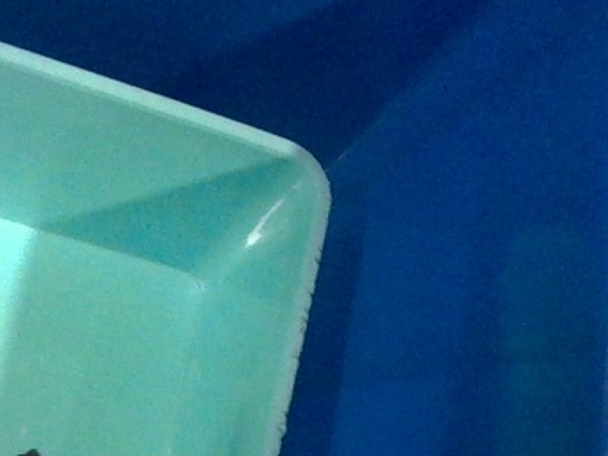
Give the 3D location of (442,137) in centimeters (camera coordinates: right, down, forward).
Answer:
(3.4, -2.2, 18.6)

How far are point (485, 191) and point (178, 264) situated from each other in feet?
0.38

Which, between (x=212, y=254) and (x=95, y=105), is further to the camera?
(x=212, y=254)

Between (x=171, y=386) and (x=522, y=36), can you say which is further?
(x=171, y=386)

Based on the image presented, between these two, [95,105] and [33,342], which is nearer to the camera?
[95,105]

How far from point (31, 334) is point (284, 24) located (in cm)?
12.6

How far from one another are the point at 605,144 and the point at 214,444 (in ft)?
0.40

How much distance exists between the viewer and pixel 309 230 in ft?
0.57

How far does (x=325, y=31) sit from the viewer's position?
193 mm

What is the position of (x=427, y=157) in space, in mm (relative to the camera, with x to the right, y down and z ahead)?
(31, -18, 189)

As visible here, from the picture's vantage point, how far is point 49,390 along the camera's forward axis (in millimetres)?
226

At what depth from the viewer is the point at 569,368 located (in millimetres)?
124

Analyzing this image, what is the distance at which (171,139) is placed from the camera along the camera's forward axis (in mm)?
174

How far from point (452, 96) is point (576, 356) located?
0.274 ft

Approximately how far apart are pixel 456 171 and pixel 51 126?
9.8 centimetres

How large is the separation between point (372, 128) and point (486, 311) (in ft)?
0.28

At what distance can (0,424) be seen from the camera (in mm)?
219

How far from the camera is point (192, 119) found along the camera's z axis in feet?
0.55

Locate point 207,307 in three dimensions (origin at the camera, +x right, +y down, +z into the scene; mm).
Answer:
(-32, 26, 235)

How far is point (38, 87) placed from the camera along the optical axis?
0.16m

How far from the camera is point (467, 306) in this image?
160mm
